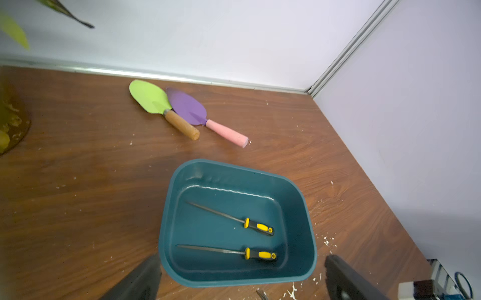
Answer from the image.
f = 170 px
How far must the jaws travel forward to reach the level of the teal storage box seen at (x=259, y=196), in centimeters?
I'd say 22.7 centimeters.

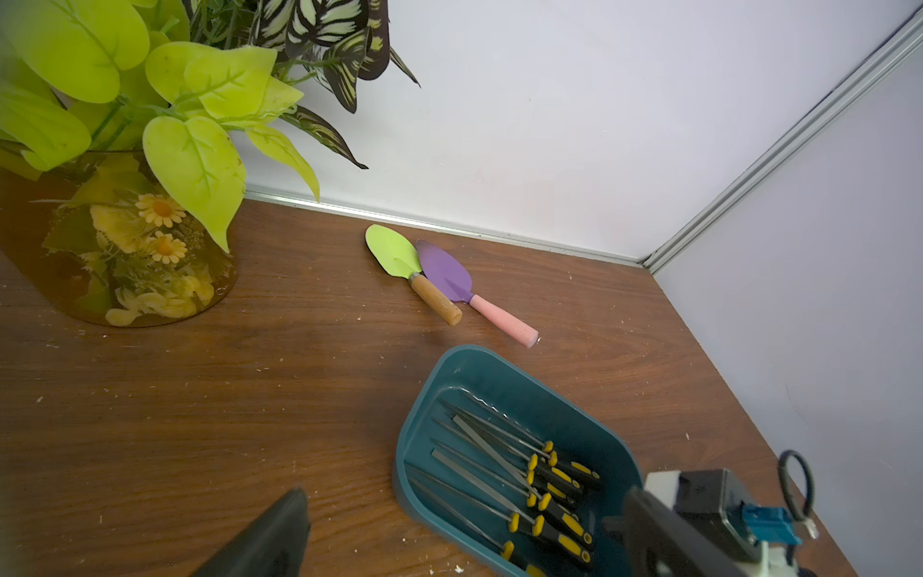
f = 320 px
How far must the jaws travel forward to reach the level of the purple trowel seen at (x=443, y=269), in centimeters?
I'd say 38.9 centimeters.

